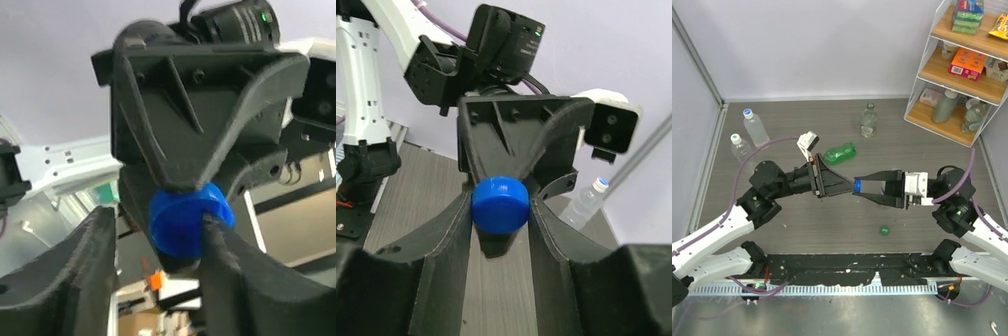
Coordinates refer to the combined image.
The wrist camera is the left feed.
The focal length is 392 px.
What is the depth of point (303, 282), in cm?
7.6
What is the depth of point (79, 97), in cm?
78.3
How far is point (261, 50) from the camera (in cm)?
19.8
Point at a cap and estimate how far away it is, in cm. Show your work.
Pixel: (189, 221)
Endpoints: (149, 229), (232, 215)
Size in the image = √((232 − 149)² + (229 − 215)²) = 84 px
Physical size ≈ 3.0 cm
Depth = focal length × physical size / size in the image = 392 × 3.0 / 84 = 14.0 cm
